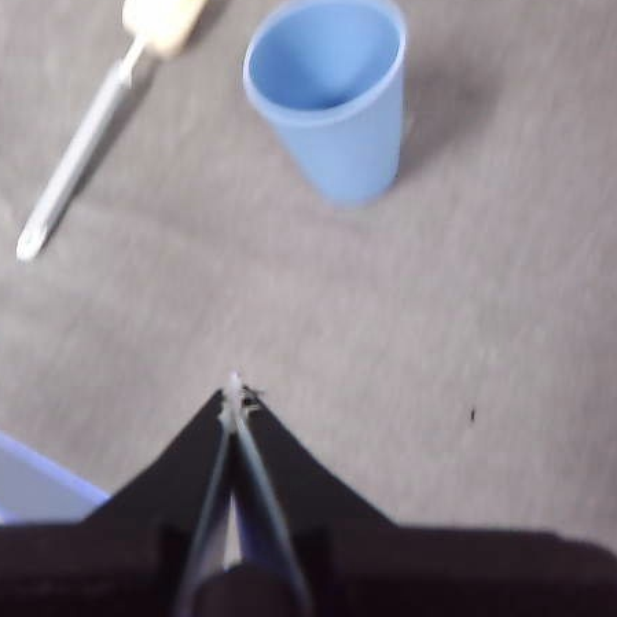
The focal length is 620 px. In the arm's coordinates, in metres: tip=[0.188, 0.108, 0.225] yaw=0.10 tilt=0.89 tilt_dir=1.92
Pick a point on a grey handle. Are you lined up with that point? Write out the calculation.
Grey handle: at (66, 176)
Going straight down, the gripper lands at: (352, 526)
Offset right in the picture ~ -0.198 m
Offset up in the picture ~ 0.255 m
Picture right, in the arm's axes = (cos(yaw), sin(yaw)) = (cos(0.10), sin(0.10)) = (0.995, 0.100)
Picture up, in the arm's axes = (-sin(yaw), cos(yaw)) = (-0.100, 0.995)
Move = offset right * picture right + offset up * picture up = -0.198 * (0.995, 0.100) + 0.255 * (-0.100, 0.995) = (-0.223, 0.234) m
Target = tip + move = (0.188, 0.108) + (-0.223, 0.234) = (-0.035, 0.342) m
Distance to move = sqrt((-0.223)**2 + 0.234**2) = 0.323 m
Lined up (within 0.02 m)? 0.323 >= 0.02, so no
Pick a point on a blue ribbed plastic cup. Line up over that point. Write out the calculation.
Blue ribbed plastic cup: at (323, 70)
Going straight down, the gripper lands at: (352, 526)
Offset right in the picture ~ 0.010 m (measured parallel to the ground, though from here the point appears left of the landing spot)
Offset up in the picture ~ 0.246 m
Picture right, in the arm's axes = (cos(yaw), sin(yaw)) = (cos(0.10), sin(0.10)) = (0.995, 0.100)
Picture up, in the arm's axes = (-sin(yaw), cos(yaw)) = (-0.100, 0.995)
Move = offset right * picture right + offset up * picture up = 0.010 * (0.995, 0.100) + 0.246 * (-0.100, 0.995) = (-0.015, 0.246) m
Target = tip + move = (0.188, 0.108) + (-0.015, 0.246) = (0.173, 0.354) m
Distance to move = sqrt((-0.015)**2 + 0.246**2) = 0.246 m
Lined up before moving (within 0.02 m)? 0.246 >= 0.02, so no
